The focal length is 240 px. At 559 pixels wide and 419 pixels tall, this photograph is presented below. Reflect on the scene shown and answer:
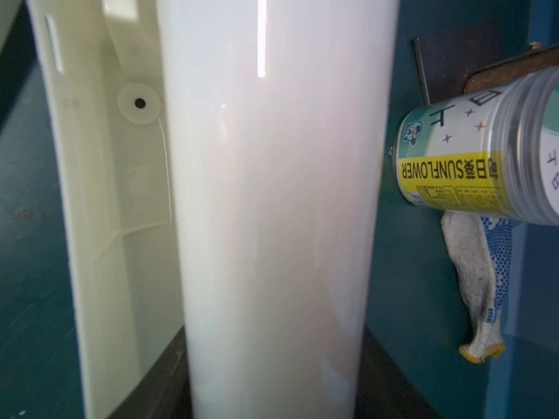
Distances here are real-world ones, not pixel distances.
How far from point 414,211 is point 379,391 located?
191 millimetres

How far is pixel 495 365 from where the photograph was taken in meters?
0.296

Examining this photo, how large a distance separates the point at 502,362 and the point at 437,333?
126 mm

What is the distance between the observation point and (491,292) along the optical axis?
0.227 m

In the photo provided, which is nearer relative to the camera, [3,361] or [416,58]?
[3,361]

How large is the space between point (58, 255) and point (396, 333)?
247 mm

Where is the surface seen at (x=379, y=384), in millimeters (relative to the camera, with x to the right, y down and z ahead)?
(26, 43, 65)

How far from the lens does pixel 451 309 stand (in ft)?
0.833

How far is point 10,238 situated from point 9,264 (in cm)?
1.0

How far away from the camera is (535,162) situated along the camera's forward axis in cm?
13.3

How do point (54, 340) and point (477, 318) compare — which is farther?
point (477, 318)

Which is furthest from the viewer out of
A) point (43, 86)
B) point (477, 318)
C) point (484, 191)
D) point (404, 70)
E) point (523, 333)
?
point (523, 333)

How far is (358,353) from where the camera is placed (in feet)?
0.239

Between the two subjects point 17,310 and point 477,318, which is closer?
point 17,310

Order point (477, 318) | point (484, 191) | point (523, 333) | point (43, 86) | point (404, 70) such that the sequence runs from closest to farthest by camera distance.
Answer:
point (43, 86) < point (484, 191) < point (404, 70) < point (477, 318) < point (523, 333)

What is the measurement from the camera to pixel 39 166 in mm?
100

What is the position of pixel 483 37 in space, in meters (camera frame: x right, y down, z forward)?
(0.218, -0.172, 0.257)

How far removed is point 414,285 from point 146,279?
0.222 metres

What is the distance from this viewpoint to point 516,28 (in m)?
0.290

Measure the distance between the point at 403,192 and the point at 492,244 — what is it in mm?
108

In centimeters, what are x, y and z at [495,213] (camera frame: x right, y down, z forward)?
(13.8, 0.2, 15.8)

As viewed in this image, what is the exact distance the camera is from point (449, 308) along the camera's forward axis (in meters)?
0.252

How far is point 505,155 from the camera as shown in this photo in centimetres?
13.9
